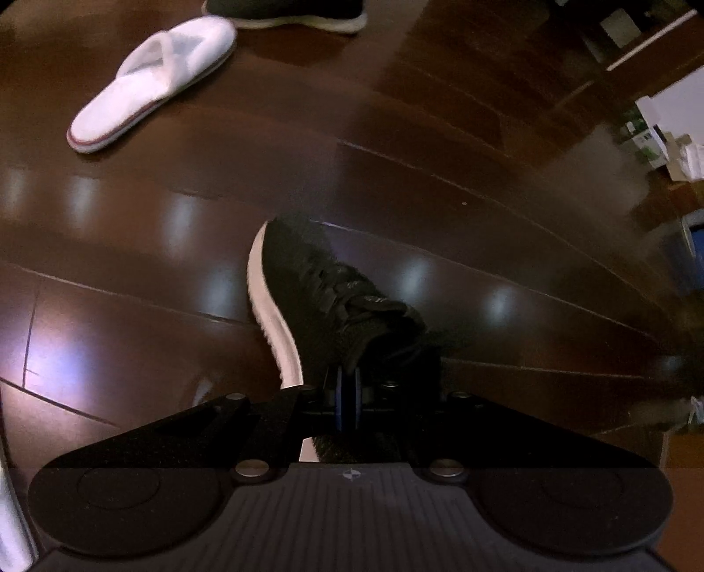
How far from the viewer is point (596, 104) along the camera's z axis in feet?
2.727

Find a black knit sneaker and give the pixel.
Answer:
(320, 299)

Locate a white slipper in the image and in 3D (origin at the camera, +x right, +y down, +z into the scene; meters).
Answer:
(154, 83), at (-0.223, -0.236, 0.260)

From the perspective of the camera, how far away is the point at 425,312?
1.139 ft

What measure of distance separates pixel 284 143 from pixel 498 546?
369mm

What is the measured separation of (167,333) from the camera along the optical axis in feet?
0.830

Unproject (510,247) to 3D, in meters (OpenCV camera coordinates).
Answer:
(0.220, -0.065, 0.419)

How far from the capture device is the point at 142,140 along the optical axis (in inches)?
10.64

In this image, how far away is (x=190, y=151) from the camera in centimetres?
28.8

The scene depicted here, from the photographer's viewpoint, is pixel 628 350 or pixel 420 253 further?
pixel 628 350

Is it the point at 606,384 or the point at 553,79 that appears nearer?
the point at 606,384

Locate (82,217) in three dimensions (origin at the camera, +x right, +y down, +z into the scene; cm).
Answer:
(-26.9, -7.6, 23.6)

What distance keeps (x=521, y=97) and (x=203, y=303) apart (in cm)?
72.4

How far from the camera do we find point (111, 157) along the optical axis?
0.835 feet

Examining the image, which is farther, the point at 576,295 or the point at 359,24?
the point at 576,295

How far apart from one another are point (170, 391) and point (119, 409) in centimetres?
5.6

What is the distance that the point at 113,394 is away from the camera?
223mm

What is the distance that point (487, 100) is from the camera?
1.609ft

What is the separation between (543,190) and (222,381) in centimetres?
56.7
